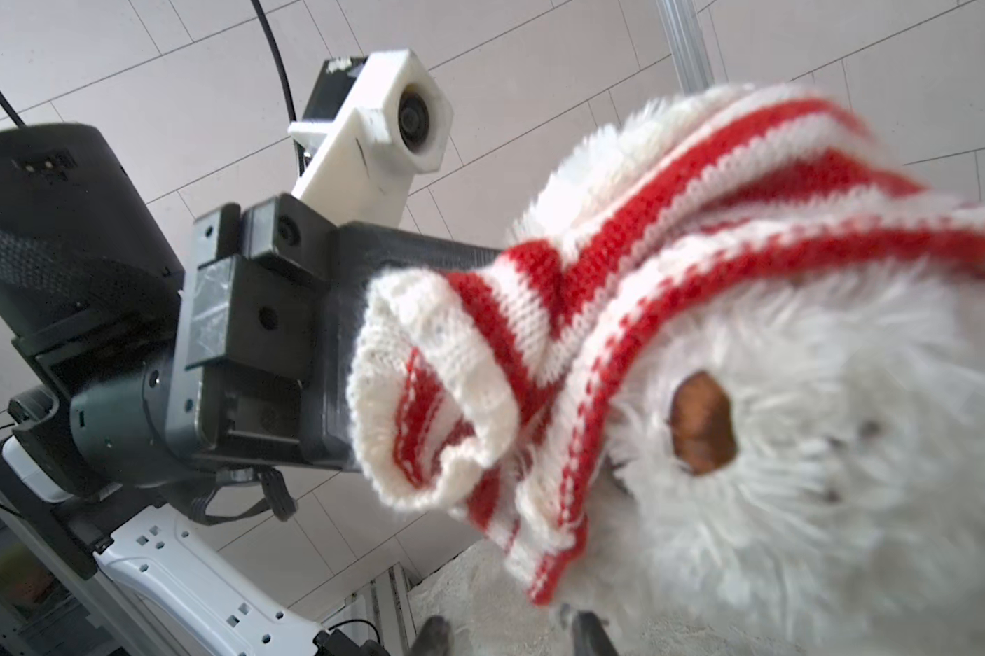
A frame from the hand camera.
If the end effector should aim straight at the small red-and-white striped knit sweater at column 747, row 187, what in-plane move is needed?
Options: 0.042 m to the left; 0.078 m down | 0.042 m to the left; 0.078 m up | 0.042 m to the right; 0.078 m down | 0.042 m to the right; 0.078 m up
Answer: 0.042 m to the right; 0.078 m up
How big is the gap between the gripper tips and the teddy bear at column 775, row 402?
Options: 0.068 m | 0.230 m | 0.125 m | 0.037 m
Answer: 0.068 m
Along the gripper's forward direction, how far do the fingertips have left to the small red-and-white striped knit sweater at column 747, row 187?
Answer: 0.021 m
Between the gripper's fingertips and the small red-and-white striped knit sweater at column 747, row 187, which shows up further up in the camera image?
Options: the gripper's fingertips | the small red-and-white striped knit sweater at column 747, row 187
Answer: the small red-and-white striped knit sweater at column 747, row 187
